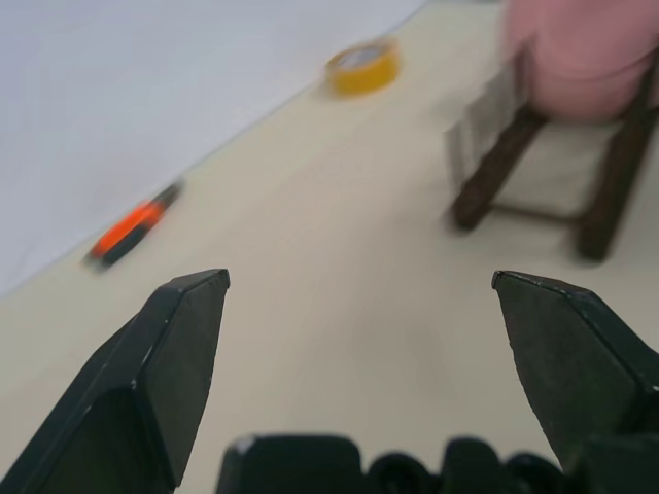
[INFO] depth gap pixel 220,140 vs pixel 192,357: 53.4 centimeters
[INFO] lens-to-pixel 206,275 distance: 9.2 centimeters
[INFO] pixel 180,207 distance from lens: 51.8 centimeters
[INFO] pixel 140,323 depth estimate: 6.9 centimeters
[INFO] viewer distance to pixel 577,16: 32.9 centimeters
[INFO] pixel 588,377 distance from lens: 6.9 centimeters
